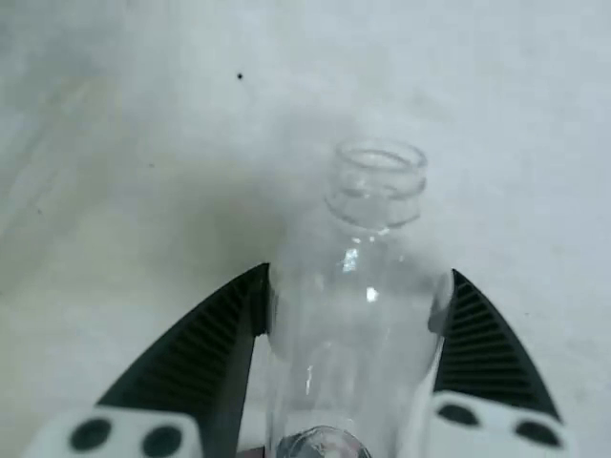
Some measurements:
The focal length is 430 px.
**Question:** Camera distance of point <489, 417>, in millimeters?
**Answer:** 76 mm

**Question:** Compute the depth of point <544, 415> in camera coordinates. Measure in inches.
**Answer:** 3.0 in

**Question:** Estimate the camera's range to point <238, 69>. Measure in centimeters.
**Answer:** 9.8 cm

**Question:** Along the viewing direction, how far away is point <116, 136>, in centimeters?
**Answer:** 10.8 cm

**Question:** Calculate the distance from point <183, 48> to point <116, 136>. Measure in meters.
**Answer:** 0.029 m

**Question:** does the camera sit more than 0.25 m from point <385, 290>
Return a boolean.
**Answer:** false

